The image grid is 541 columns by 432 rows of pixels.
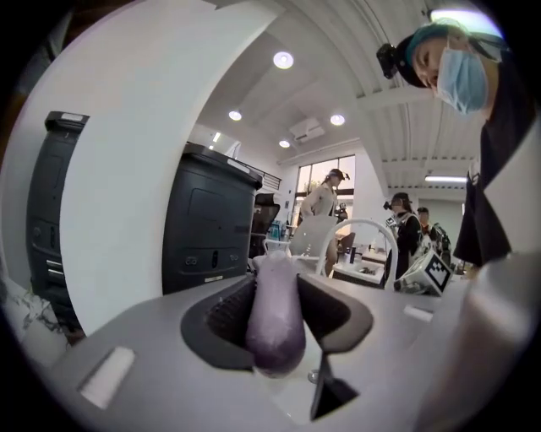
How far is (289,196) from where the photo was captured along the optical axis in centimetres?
668.0

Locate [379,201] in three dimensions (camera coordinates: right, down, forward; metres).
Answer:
(3.667, -0.469, 3.672)

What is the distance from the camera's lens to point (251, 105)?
3870mm

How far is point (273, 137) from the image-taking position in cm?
566.9

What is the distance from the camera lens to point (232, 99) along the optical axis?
11.798 feet

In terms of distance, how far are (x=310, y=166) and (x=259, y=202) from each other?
552.6 cm

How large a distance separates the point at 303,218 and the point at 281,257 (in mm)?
1312

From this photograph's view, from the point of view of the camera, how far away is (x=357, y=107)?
124.4 cm

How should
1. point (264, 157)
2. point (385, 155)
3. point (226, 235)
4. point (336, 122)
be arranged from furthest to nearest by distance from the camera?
point (264, 157) > point (336, 122) > point (385, 155) > point (226, 235)

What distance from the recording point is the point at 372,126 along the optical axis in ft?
4.835

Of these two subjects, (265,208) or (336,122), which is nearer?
(265,208)

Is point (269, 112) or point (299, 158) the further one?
point (299, 158)

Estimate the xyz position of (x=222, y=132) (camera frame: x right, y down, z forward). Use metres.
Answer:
(-2.180, -3.564, 4.693)

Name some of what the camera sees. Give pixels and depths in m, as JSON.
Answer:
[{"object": "thin white arched tap", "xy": [355, 220], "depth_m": 0.307}]

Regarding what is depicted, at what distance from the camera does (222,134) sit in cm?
475.7

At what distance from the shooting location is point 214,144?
4.810 meters

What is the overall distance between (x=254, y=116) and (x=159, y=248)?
5867 millimetres

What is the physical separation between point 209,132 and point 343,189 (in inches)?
238.01
